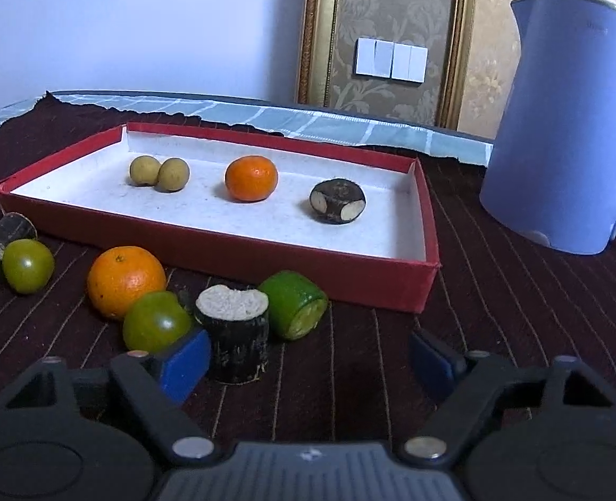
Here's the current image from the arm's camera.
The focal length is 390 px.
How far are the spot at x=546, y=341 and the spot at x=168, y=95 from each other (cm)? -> 78.0
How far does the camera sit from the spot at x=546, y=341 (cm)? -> 19.6
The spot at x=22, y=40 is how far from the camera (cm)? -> 84.9
